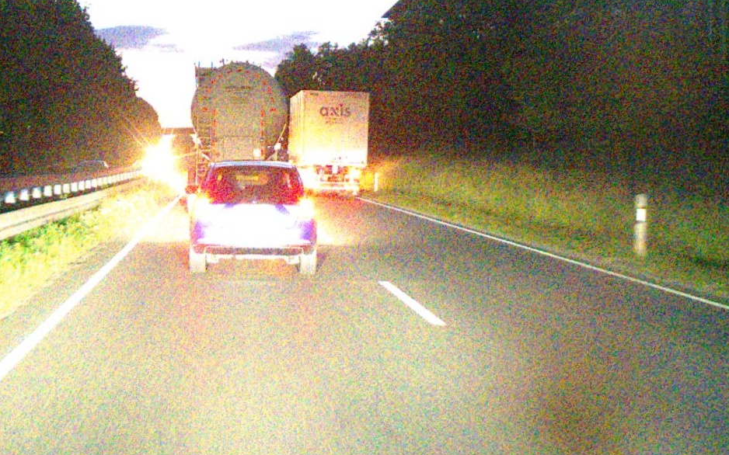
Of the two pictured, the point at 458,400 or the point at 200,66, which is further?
the point at 200,66

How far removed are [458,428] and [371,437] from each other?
1.74 feet

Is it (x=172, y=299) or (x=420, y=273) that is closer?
(x=172, y=299)

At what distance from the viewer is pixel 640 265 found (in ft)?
61.8

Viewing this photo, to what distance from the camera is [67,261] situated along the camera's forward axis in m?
16.9

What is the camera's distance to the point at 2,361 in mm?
9030

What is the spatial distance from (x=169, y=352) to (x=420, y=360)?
1.95 m

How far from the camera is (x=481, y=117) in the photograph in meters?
76.3

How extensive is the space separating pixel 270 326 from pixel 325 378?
2592 millimetres

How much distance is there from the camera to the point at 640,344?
35.7ft

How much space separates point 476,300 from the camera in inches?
549

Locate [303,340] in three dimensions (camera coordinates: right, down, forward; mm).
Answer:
(-514, 894, 10504)

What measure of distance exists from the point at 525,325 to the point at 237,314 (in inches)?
108

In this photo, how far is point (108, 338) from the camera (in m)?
10.4

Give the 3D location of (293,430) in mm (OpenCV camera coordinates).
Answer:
(-406, 1089, 7131)

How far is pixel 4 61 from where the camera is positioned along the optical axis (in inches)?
2987

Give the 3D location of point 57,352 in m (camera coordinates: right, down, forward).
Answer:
(-2.33, 0.91, 9.43)

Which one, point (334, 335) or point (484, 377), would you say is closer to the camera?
point (484, 377)

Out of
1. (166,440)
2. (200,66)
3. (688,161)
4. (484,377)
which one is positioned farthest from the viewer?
(688,161)

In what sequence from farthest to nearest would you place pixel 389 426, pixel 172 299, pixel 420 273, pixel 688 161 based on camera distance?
1. pixel 688 161
2. pixel 420 273
3. pixel 172 299
4. pixel 389 426

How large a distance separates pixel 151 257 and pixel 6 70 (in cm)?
6099

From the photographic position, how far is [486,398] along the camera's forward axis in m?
8.25

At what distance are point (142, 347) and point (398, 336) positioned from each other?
2.27 meters
